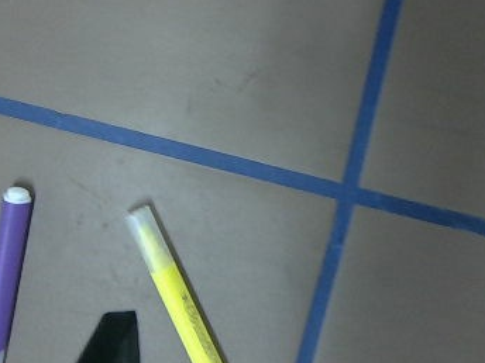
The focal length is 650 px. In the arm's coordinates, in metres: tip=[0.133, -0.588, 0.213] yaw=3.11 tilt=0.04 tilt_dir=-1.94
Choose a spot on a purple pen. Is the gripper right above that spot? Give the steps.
Purple pen: pixel (16, 201)
Spot straight below the gripper: (304, 157)
Gap right in the picture ~ -0.166 m
Gap up in the picture ~ -0.020 m
Picture right, in the arm's axes = (cos(yaw), sin(yaw)) = (cos(3.11), sin(3.11)) = (-1.000, 0.032)
Picture up, in the arm's axes = (-sin(yaw), cos(yaw)) = (-0.032, -1.000)
Move = gap right * picture right + gap up * picture up = -0.166 * (-1.000, 0.032) + (-0.020) * (-0.032, -1.000) = (0.167, 0.015) m
New position = tip + move = (0.133, -0.588) + (0.167, 0.015) = (0.300, -0.573) m
Distance to move = sqrt(0.167**2 + 0.015**2) = 0.168 m
Lined up (within 0.02 m)? 0.168 >= 0.02, so no
